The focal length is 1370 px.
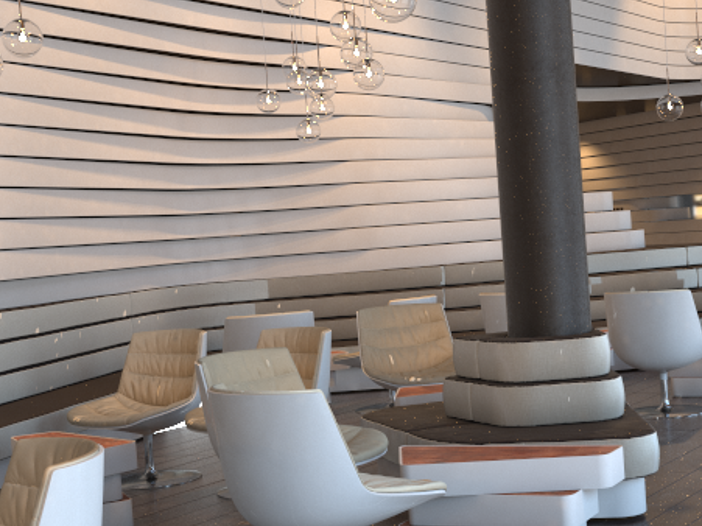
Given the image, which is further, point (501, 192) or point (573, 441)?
point (501, 192)

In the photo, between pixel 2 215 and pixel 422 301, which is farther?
pixel 422 301

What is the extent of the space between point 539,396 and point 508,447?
0.56 meters

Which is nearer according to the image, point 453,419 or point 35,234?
point 453,419

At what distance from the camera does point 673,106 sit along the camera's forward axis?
8.53 meters

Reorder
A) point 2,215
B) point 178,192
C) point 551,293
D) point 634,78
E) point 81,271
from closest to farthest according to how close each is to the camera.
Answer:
point 551,293 < point 2,215 < point 81,271 < point 178,192 < point 634,78

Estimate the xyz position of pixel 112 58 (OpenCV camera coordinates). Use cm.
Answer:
(-152, -131, 898)

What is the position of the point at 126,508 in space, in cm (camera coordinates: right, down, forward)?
(-97, 107, 605)

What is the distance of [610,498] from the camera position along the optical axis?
17.7 feet

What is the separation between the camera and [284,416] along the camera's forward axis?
413cm

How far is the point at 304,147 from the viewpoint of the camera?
10.8m

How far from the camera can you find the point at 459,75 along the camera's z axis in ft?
41.2

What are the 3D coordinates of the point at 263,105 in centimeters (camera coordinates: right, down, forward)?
(-58, -107, 938)

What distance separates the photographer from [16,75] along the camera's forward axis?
8187mm

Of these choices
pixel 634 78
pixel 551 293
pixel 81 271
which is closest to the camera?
pixel 551 293

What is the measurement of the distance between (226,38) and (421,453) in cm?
542

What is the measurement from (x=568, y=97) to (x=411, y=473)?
1.93 m

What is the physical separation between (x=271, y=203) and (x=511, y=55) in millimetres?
5106

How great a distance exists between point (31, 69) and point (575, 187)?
150 inches

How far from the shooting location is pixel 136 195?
9.65m

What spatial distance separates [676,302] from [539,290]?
7.48ft

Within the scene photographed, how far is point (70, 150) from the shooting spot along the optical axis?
872 centimetres

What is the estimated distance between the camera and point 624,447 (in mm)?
5286
